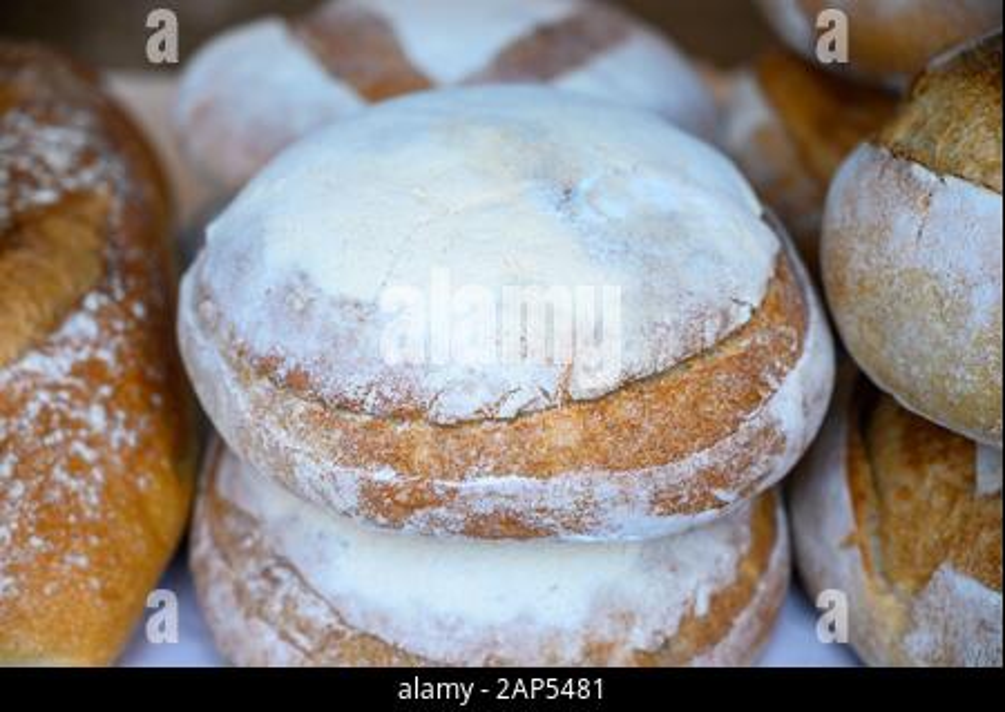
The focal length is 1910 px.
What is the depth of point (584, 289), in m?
0.675
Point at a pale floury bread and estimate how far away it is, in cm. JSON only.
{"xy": [501, 231], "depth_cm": 68.9}
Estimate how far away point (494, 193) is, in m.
0.704
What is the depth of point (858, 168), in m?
0.719
